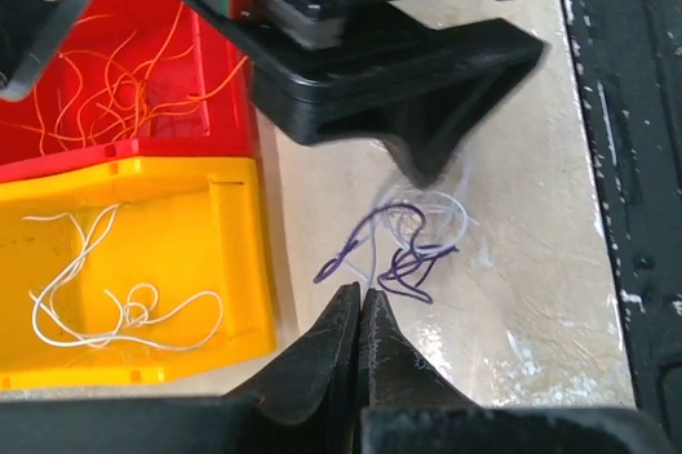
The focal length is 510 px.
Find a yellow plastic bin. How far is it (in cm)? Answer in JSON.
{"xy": [185, 237], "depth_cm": 34.7}
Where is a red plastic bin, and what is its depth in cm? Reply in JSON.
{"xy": [4, 151], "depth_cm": 32.6}
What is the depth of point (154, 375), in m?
0.26
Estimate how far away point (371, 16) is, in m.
0.13
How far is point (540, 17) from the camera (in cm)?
29.5
